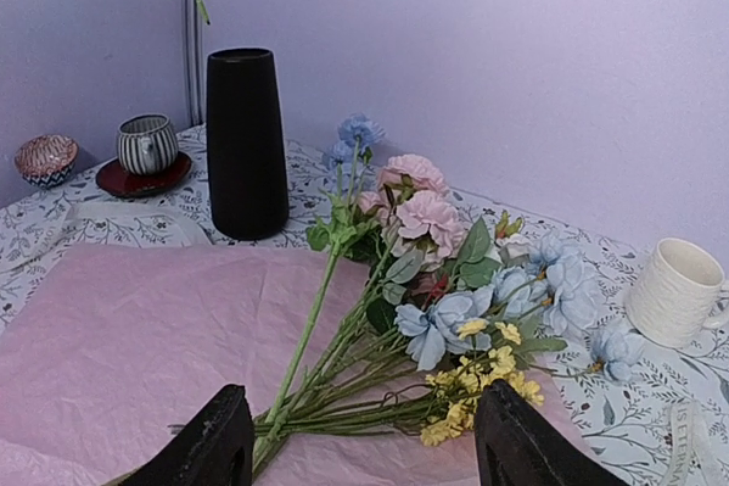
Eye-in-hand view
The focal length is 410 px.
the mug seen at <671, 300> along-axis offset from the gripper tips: 18.3 centimeters.
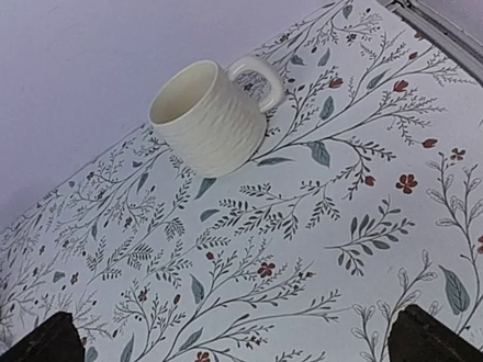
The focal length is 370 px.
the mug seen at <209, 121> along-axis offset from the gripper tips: 25.5 centimeters.
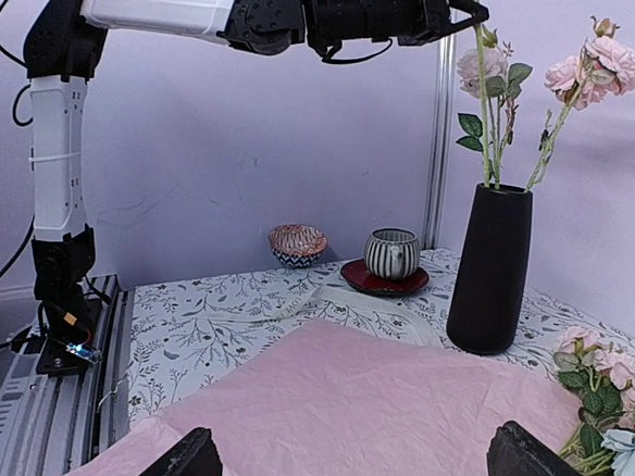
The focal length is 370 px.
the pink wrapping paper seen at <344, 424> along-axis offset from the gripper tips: 17.1 centimeters.
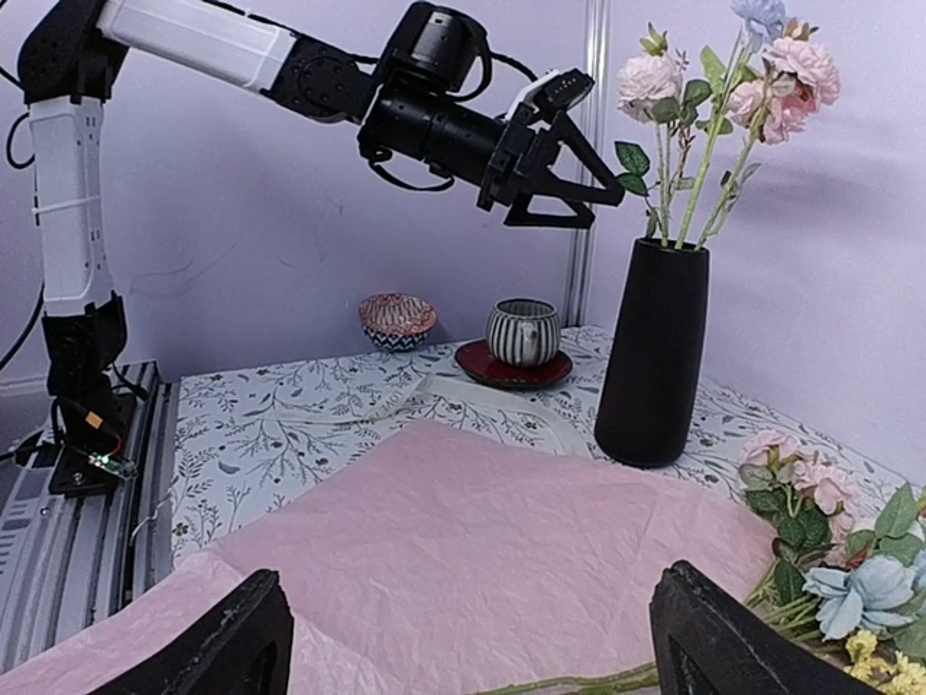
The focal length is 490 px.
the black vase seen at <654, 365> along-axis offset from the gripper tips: 31.0 centimeters.
